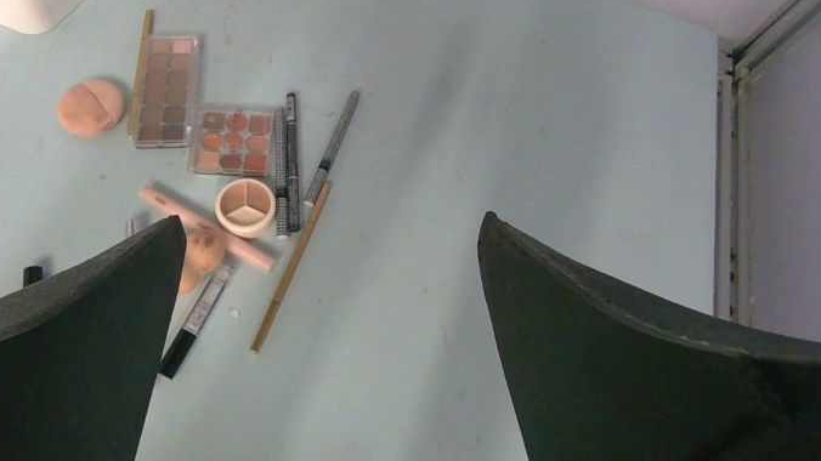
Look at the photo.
(1) Still short of the round compact seen at x=245, y=209 after the jaws advance 7 centimetres straight ahead?
Solution: Yep
(2) How far in the gripper's pointing direction does the pencil seen at x=324, y=191 lie beyond the fingertips? (Unit: centimeters)
Solution: 19.1 centimetres
(3) Horizontal alignment with the round compact seen at x=245, y=209 requires moving which way, left or right?
Solution: Left
(4) How far left/right must the TCP travel to sit in line with the pencil seen at x=324, y=191? (Unit: centimeters)
Solution: Left by 0.6 centimetres
